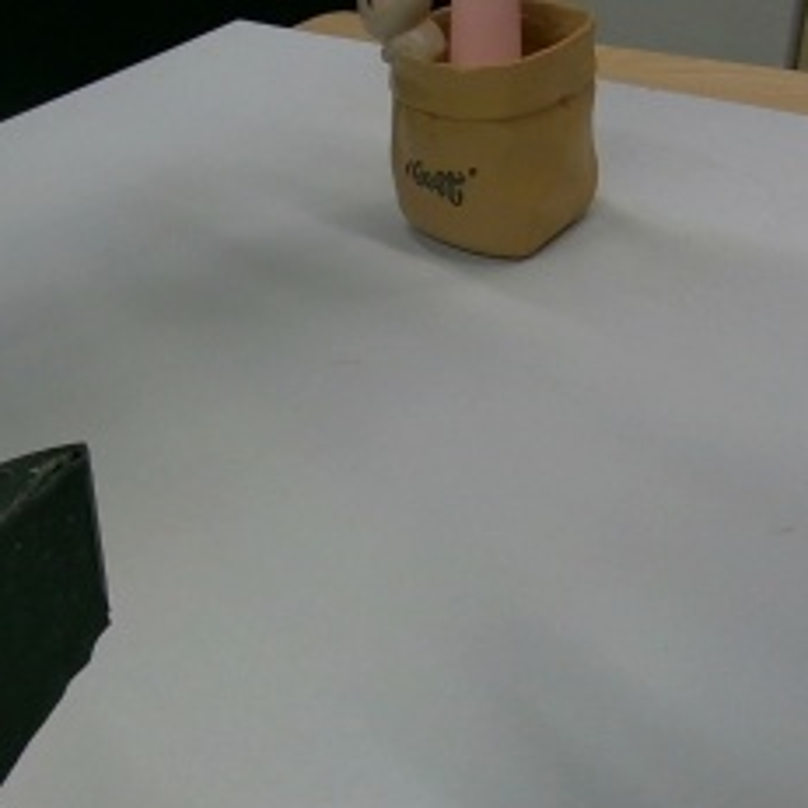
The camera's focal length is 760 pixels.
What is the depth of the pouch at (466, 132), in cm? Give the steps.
Physical span ~ 7.5 cm
Endpoints: (394, 136), (593, 125)
Apparent span = sqrt((593 - 394)**2 + (136 - 125)**2) = 199 px
Depth = focal length * physical span / apparent span = 760 * 7.5 / 199 = 28.6 cm
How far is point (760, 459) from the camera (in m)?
0.208
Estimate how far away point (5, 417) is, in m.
0.286
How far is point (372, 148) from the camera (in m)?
0.407
